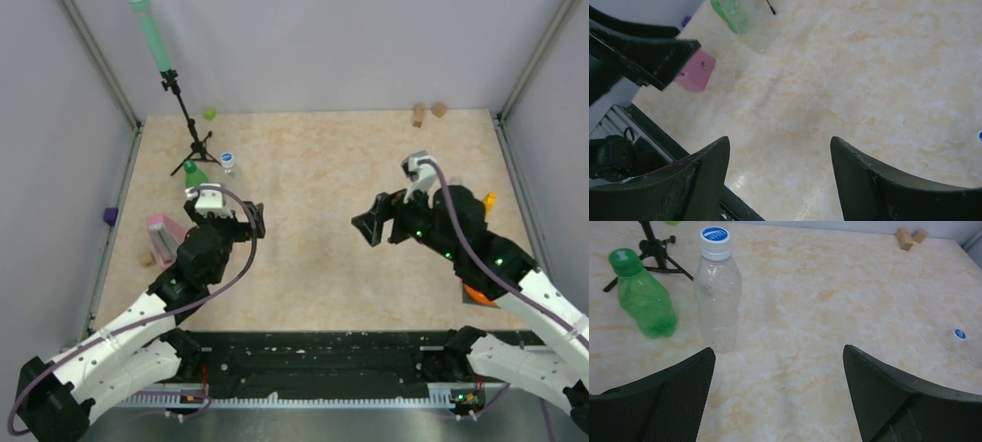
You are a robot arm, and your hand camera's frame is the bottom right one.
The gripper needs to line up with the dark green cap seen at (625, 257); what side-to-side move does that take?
About 17.8 centimetres to the left.
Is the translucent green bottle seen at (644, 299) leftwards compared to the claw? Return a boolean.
true
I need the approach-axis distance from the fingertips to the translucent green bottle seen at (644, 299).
It's 12.4 centimetres.
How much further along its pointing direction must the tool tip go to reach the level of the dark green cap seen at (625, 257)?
13.4 centimetres in the pointing direction.
